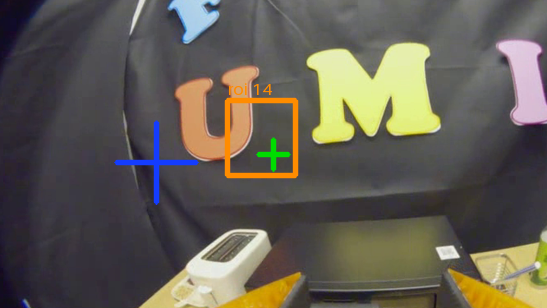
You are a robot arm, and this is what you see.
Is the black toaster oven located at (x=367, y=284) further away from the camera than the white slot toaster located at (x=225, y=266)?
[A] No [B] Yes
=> A
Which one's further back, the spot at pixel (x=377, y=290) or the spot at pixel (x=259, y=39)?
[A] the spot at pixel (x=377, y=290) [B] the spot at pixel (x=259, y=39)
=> B
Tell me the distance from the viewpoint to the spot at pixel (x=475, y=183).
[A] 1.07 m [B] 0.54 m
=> B
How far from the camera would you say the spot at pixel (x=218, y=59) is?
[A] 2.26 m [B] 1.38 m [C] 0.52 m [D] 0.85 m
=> D
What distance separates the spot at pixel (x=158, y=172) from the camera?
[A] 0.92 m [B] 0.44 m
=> A
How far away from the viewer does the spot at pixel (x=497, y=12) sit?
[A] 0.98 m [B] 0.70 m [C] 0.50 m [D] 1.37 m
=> C
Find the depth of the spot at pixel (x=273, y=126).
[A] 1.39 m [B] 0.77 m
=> B
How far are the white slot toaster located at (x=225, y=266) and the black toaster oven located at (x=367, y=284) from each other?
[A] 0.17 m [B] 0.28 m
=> B
